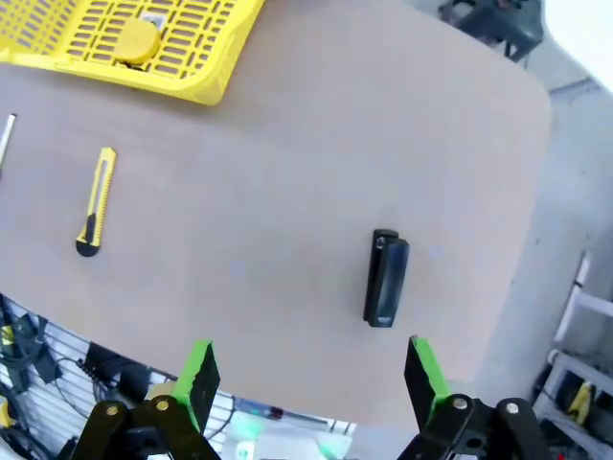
the spot at [402, 398] z-depth: 46.1 centimetres
the spot at [404, 99] distance to camera: 41.4 centimetres
the stapler at [385, 278] distance to camera: 38.7 centimetres
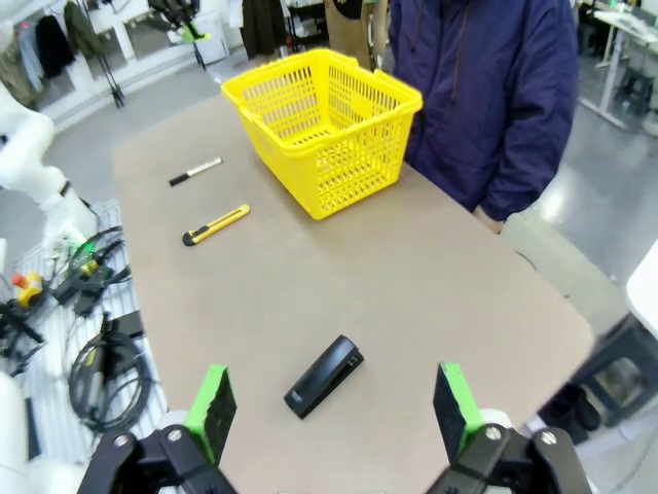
the spot at [443, 256] z-depth: 59.1 centimetres
the spot at [378, 280] distance to camera: 57.8 centimetres
the table at [267, 288] distance to camera: 59.5 centimetres
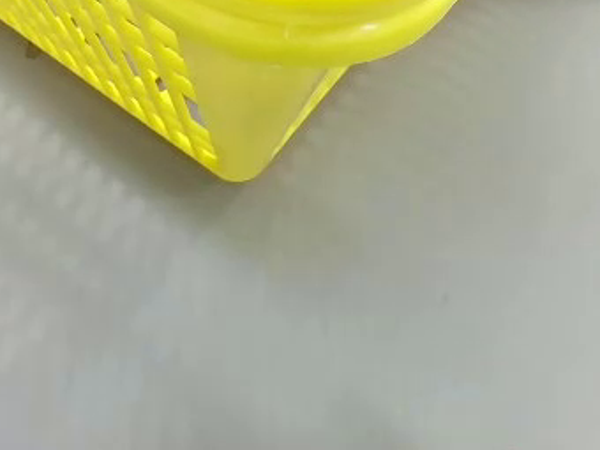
the spot at [396, 180] z-depth: 27.5 centimetres
the spot at [126, 295] distance to camera: 24.9 centimetres
the spot at [230, 355] distance to camera: 24.8 centimetres
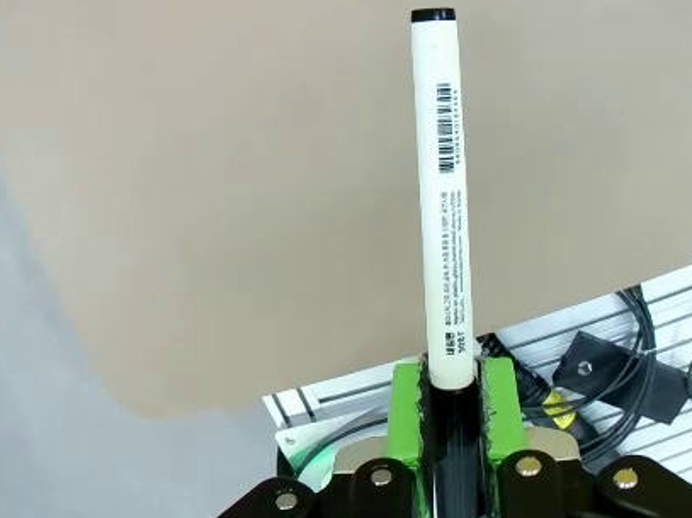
the white marker at [436, 179] z-depth: 12.3 centimetres
the spot at [519, 430] distance to camera: 11.6 centimetres
the spot at [456, 233] distance to camera: 12.6 centimetres
